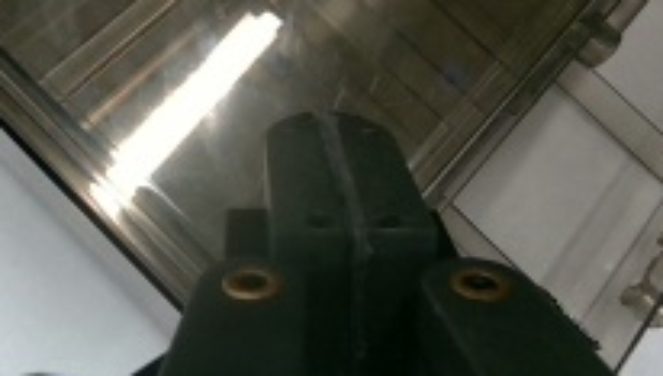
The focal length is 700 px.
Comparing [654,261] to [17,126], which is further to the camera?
[654,261]

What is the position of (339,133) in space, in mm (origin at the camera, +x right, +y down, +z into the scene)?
(1, -8, 103)

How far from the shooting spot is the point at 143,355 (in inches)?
7.86

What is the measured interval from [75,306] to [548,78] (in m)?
0.141

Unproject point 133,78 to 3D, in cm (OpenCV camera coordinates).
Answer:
(-3.5, -1.9, 11.7)

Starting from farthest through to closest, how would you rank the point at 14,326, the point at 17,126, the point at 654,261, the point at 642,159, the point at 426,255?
the point at 642,159
the point at 654,261
the point at 14,326
the point at 17,126
the point at 426,255

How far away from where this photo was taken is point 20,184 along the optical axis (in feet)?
0.653

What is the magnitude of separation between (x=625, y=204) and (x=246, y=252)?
20.1cm

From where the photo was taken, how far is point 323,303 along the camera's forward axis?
0.269ft

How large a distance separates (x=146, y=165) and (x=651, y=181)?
0.204 metres

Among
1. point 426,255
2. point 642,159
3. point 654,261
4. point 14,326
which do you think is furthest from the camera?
point 642,159

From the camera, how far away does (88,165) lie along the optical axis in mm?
108

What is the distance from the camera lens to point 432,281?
76 millimetres

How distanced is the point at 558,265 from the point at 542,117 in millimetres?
51

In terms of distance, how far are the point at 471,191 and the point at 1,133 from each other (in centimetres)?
16.6

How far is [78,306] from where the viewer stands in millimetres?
197

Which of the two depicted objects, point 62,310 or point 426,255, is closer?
point 426,255

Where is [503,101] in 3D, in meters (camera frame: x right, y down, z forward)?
(0.031, -0.016, 0.131)

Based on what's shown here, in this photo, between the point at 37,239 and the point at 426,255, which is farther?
the point at 37,239

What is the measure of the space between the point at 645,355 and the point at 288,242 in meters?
0.199

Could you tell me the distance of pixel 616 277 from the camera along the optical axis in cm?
24.6

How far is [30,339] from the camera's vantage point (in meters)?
0.192

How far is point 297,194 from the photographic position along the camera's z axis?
0.087m
